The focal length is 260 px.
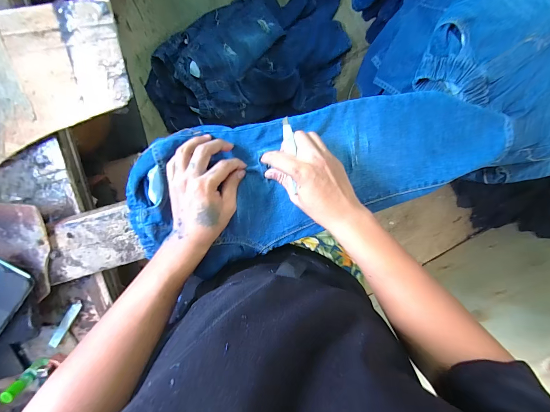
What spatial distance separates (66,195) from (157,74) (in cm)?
83.2

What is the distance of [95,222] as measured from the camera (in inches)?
15.97

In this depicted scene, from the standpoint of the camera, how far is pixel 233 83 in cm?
101.6

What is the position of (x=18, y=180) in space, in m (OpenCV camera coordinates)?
(-0.410, -0.041, 0.415)

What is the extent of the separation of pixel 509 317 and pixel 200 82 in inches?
58.91

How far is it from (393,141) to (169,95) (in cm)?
97.1

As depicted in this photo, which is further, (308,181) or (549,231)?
(549,231)

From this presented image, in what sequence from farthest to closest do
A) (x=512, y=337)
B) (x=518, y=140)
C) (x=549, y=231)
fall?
(x=549, y=231), (x=512, y=337), (x=518, y=140)

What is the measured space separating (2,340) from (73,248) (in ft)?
0.59

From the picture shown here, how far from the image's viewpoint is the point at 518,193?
125.1 centimetres

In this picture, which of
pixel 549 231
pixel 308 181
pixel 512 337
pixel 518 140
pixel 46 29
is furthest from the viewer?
pixel 549 231

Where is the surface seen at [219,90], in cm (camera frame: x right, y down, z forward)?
(-21.3, -44.8, 100.6)

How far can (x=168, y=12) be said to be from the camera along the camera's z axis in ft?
3.80

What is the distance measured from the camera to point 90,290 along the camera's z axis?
1.464ft

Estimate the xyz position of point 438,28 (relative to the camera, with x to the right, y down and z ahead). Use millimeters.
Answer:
(366, -399, 584)

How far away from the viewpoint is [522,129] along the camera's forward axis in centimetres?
61.3

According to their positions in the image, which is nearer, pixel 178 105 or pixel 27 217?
pixel 27 217

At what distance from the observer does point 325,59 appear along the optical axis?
1.20 meters

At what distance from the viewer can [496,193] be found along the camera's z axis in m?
1.36

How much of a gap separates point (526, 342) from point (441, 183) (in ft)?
3.18

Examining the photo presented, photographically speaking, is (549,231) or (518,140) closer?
(518,140)

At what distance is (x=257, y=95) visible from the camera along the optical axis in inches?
42.67

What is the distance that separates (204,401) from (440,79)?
71.9cm
